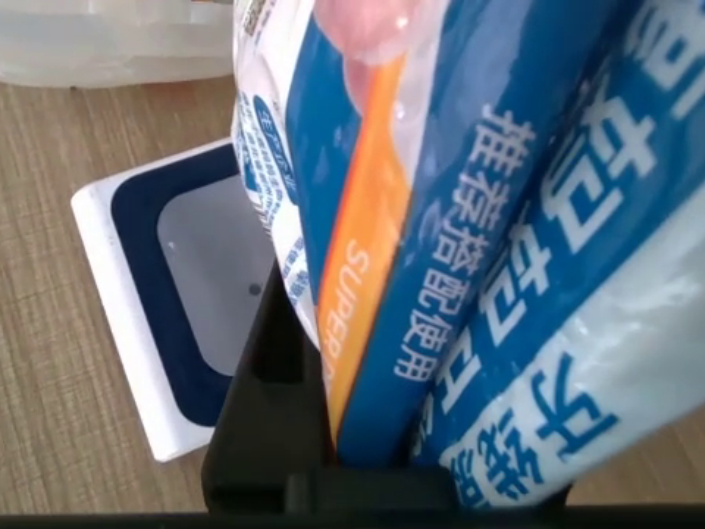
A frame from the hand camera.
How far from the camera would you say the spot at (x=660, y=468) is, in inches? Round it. It's roughly 10 in from the lens.
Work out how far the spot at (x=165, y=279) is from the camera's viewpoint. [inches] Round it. It's 6 in away.
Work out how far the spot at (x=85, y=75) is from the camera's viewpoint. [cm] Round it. I'd say 18 cm.
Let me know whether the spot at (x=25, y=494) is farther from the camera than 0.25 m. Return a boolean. False
